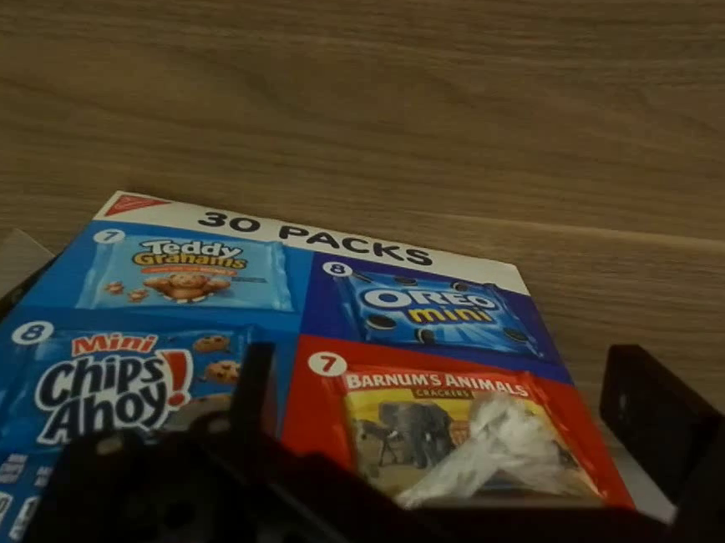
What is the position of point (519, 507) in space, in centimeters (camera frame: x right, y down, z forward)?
(2.5, 3.7, 9.8)

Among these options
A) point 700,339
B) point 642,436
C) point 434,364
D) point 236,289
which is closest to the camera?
point 642,436

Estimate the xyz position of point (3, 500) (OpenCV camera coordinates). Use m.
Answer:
(-0.102, 0.065, 0.167)

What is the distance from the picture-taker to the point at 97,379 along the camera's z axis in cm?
21.0

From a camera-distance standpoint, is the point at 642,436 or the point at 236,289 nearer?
the point at 642,436

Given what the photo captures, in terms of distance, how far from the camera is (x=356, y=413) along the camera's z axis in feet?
0.680

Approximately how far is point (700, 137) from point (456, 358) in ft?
0.618

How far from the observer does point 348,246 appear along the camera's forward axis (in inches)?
13.42

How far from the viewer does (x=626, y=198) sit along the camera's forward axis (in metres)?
0.348

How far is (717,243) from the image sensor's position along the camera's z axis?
359mm

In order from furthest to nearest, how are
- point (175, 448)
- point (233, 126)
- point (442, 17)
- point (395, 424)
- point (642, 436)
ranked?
point (233, 126)
point (442, 17)
point (395, 424)
point (642, 436)
point (175, 448)

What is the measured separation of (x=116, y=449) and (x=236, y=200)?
268 millimetres

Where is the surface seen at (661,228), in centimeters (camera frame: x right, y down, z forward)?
(16.8, -2.4, 35.6)

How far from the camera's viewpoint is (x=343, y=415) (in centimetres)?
20.6

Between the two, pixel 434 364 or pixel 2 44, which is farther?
pixel 2 44

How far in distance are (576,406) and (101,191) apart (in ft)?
0.934

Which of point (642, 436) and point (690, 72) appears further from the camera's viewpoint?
point (690, 72)

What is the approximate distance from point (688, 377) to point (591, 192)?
0.150 metres

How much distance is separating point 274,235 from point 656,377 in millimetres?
231

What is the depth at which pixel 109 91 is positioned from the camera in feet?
1.085

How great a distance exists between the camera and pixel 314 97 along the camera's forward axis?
32.7cm

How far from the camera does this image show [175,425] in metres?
0.194

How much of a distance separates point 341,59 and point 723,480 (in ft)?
0.890
